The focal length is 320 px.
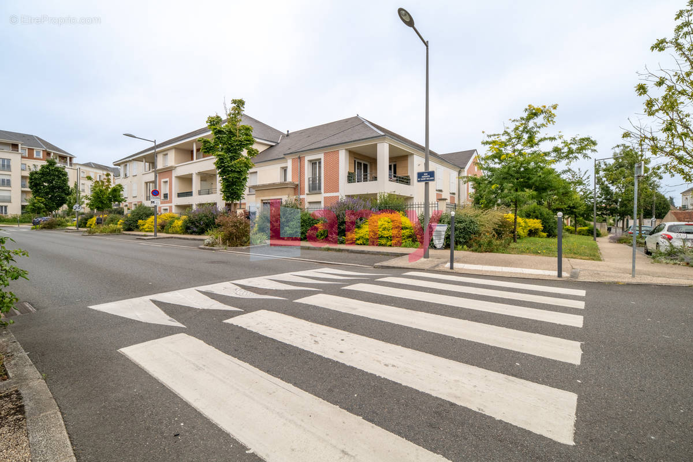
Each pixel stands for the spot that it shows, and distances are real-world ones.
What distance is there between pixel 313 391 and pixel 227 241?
1372 cm

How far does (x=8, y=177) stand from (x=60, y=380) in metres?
79.1

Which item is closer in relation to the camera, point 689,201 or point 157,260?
point 157,260

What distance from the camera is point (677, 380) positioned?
107 inches

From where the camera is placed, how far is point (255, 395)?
251 cm

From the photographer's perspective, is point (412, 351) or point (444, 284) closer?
point (412, 351)

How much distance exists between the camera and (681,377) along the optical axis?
2764 millimetres

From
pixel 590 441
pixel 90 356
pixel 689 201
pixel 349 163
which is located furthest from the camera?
pixel 689 201

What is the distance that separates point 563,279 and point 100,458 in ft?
26.9

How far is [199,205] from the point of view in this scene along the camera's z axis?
3045 cm

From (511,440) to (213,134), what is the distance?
19.8 m

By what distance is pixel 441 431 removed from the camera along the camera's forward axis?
208 cm

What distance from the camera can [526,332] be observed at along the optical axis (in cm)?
380

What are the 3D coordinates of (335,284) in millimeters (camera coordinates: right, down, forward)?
(-219, 1094, 6594)

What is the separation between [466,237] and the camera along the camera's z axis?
42.5 feet

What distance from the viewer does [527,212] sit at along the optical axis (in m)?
21.6

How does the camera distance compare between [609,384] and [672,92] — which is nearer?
[609,384]

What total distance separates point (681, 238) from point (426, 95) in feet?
31.1

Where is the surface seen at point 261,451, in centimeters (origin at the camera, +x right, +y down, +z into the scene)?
(-50, 130, 190)

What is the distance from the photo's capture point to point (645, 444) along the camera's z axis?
1946mm

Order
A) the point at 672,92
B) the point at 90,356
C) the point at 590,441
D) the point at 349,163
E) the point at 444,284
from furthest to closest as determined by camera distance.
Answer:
the point at 349,163, the point at 672,92, the point at 444,284, the point at 90,356, the point at 590,441

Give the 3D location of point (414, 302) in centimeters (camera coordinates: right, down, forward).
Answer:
(109, 113, 512)

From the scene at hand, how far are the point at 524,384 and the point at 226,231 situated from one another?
1430 centimetres
